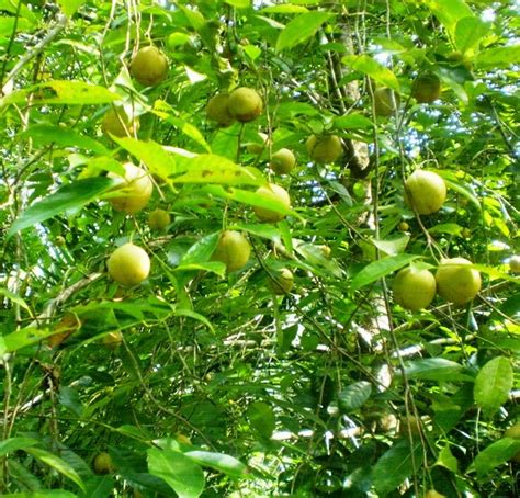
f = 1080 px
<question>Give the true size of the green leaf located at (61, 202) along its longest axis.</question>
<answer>0.14 meters</answer>
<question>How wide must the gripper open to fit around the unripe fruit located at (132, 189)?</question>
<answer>0.06 meters</answer>
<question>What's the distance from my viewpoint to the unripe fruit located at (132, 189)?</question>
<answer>1.42 meters</answer>
